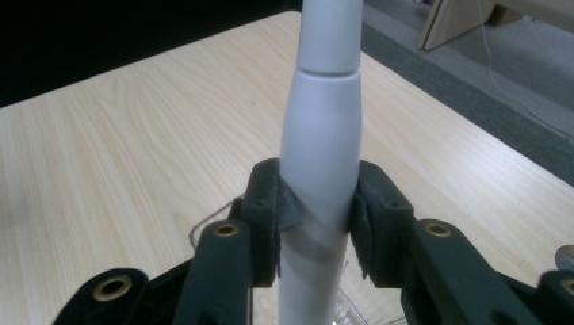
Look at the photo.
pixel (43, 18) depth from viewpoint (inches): 17.8
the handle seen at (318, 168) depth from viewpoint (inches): 3.3
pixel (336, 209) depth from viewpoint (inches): 3.5
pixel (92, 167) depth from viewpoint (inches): 12.8
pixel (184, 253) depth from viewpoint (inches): 10.6
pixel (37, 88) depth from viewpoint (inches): 19.2
